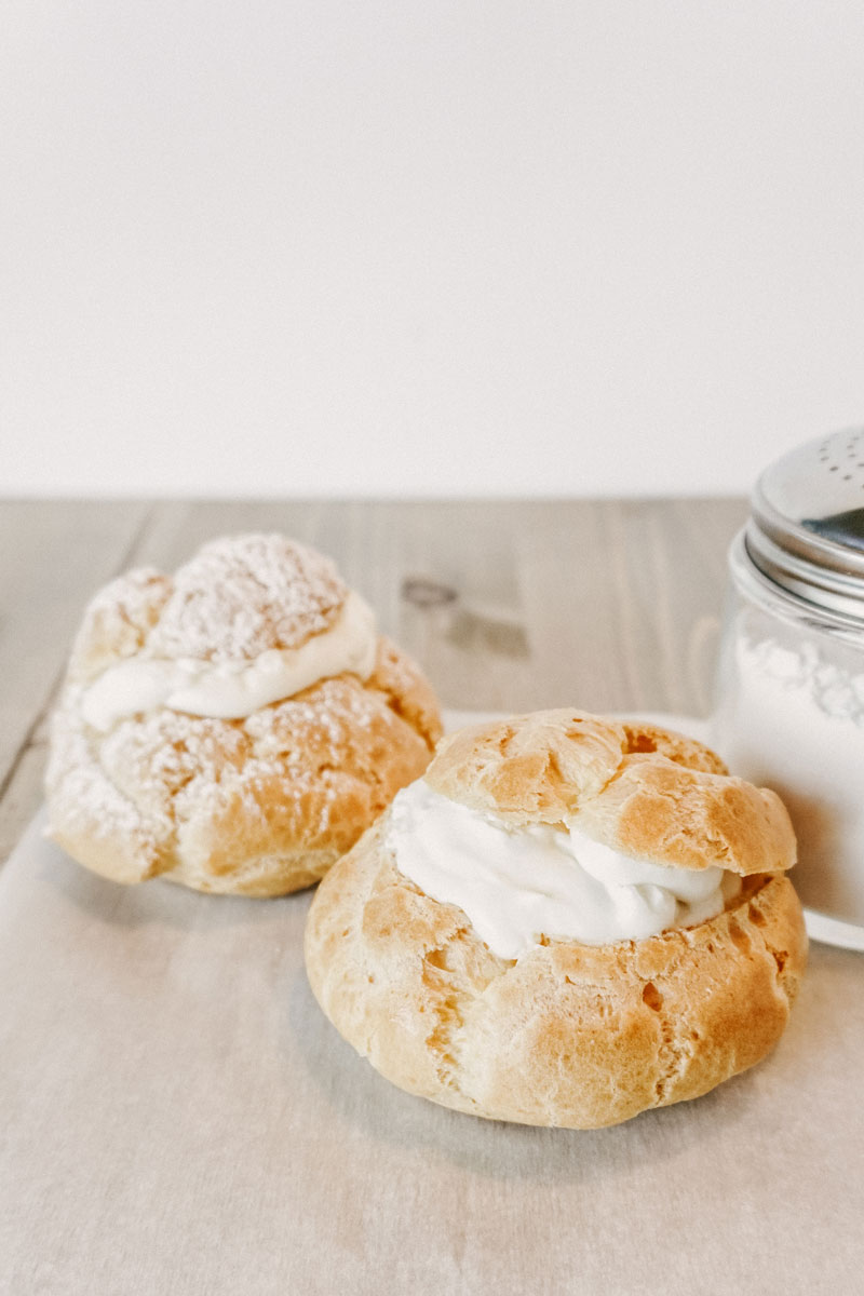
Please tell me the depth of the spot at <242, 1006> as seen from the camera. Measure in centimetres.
29.4 centimetres
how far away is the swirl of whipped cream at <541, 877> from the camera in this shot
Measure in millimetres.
270 millimetres
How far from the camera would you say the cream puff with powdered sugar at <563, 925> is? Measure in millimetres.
265 millimetres
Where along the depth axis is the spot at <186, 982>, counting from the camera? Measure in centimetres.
29.9 centimetres
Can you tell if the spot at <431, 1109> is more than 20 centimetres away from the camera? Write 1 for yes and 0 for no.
1
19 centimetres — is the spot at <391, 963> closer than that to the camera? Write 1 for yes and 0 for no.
0
